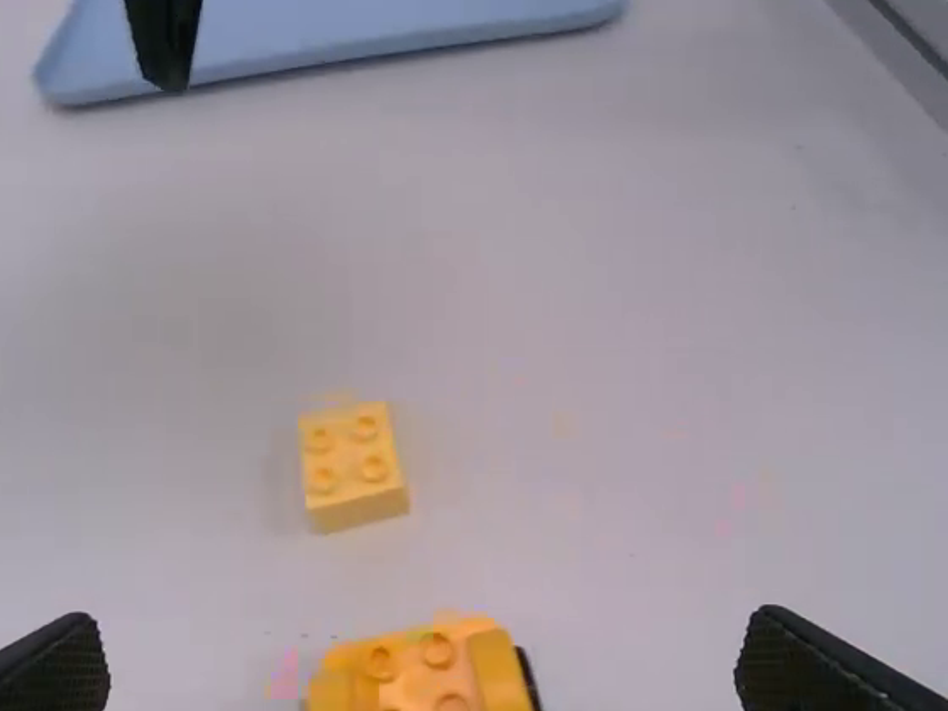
Is the yellow block on the left or right of the gripper as seen in the photo?
left
What depth would a depth sensor at the camera report for the yellow block?
21.7 cm
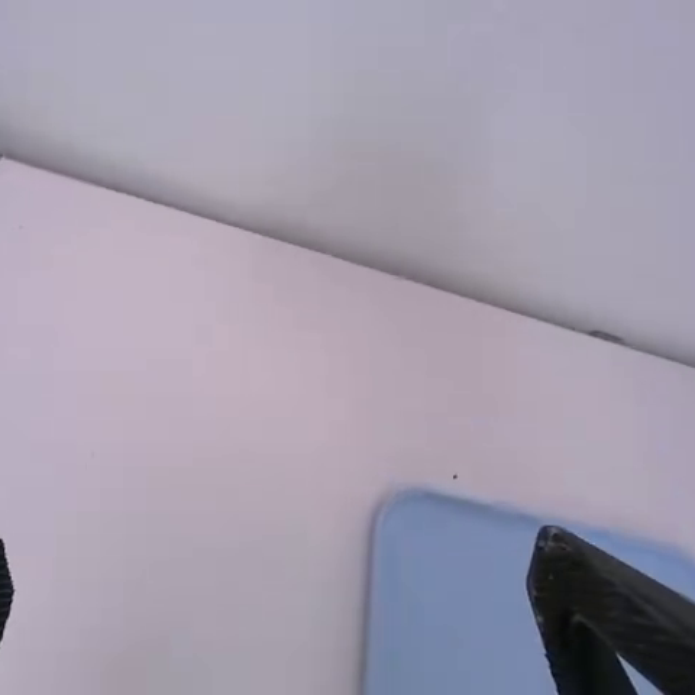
Is the blue board @ (493, 608) on the left or right of the gripper as seen in the photo?
right
What depth would a depth sensor at the camera report for the blue board @ (493, 608)?
36.6 cm
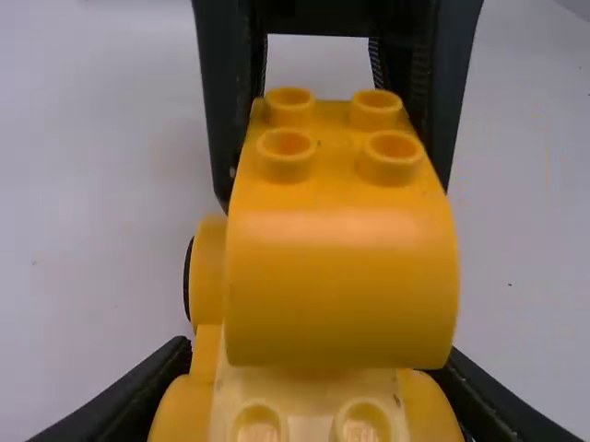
What depth would a depth sensor at the camera report for the curved yellow block @ (342, 287)?
5.1 cm
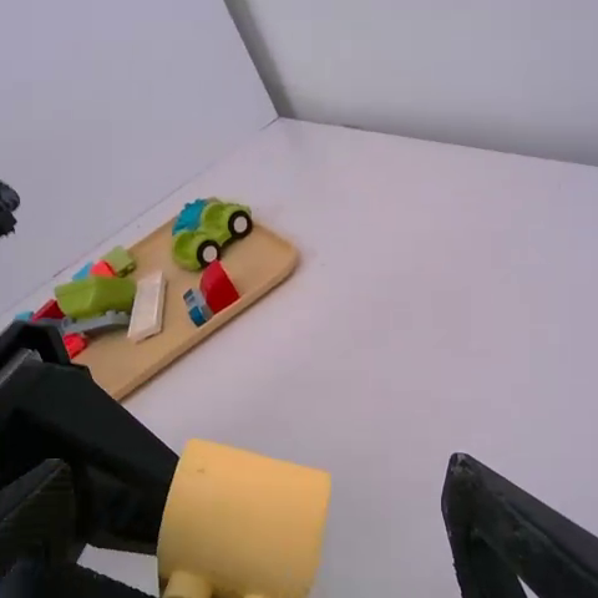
What depth would a depth sensor at the camera report for the block?
9.6 cm
